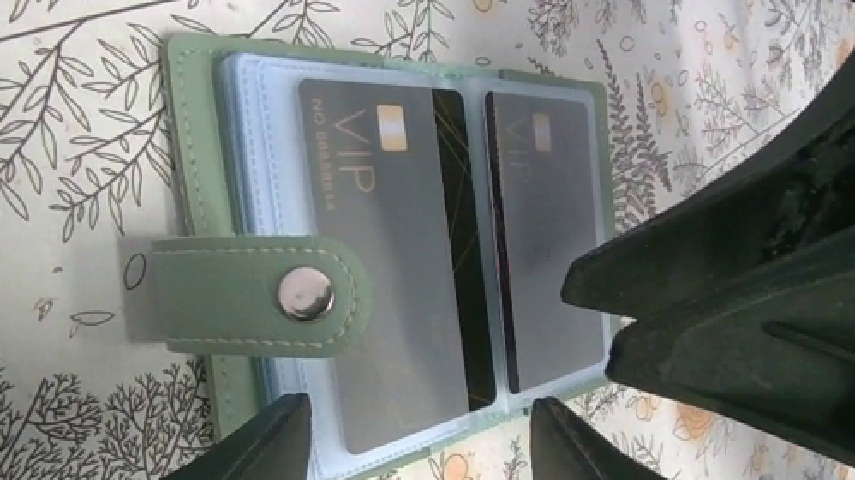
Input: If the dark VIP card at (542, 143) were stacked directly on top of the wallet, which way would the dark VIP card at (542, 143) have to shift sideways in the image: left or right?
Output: left
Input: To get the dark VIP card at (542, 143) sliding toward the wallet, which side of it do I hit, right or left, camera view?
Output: right
